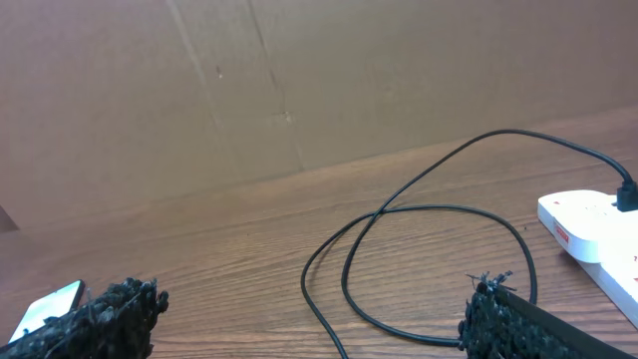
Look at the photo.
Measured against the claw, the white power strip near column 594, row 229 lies right.
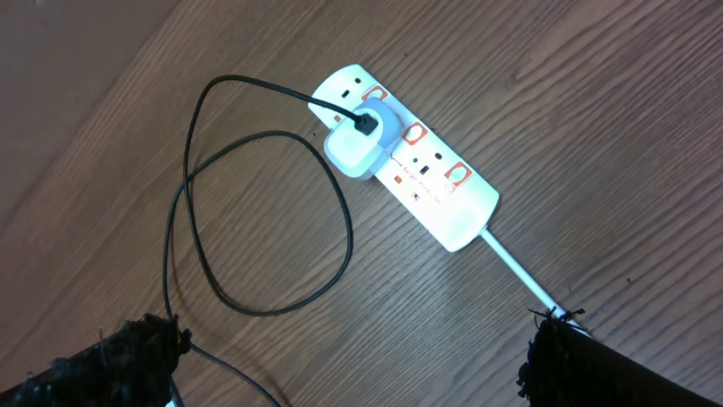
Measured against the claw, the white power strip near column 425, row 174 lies right.
